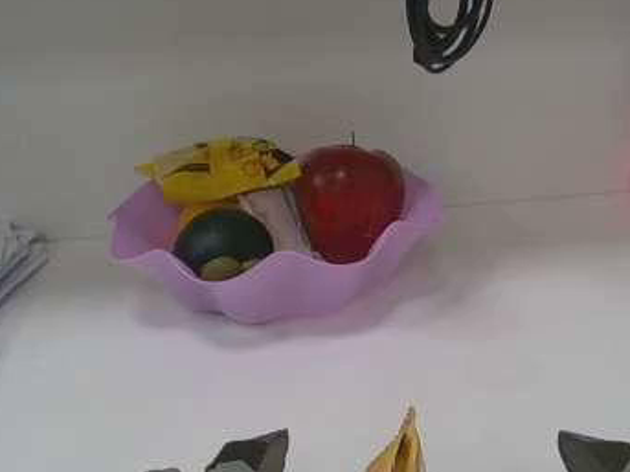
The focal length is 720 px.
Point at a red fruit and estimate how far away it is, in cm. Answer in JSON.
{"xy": [351, 190], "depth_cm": 46.5}
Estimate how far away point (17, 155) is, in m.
0.556
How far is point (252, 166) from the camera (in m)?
0.479
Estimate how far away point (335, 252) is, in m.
0.475
